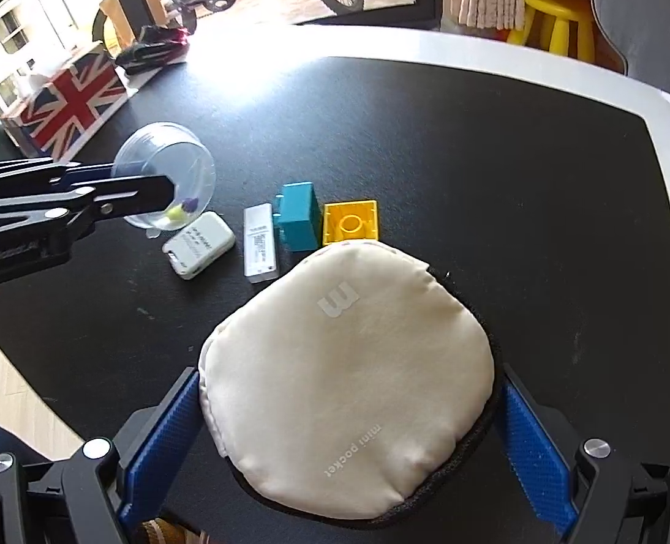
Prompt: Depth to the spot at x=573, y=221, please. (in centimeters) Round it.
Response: 22 cm.

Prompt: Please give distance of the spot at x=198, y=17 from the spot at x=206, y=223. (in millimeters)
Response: 1535 mm.

